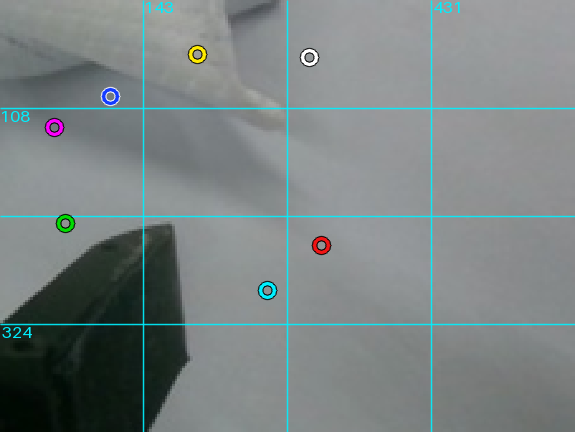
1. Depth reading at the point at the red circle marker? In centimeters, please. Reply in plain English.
Along the camera's viewing axis, the point at the red circle marker is 14.9 centimeters out.
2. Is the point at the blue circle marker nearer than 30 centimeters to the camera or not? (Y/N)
Y.
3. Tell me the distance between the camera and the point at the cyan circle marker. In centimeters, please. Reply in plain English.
The depth of the point at the cyan circle marker is 14.5 centimeters.
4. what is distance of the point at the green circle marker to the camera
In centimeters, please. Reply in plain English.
The scene depth at the point at the green circle marker is 16.9 centimeters.
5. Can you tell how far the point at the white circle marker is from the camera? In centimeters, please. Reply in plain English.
From the lens, the point at the white circle marker is about 18.7 centimeters away.
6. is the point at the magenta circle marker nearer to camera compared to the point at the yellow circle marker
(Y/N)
N.
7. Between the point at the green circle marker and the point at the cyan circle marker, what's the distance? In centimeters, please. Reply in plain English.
The direct distance between the point at the green circle marker and the point at the cyan circle marker works out to 6.0 centimeters.
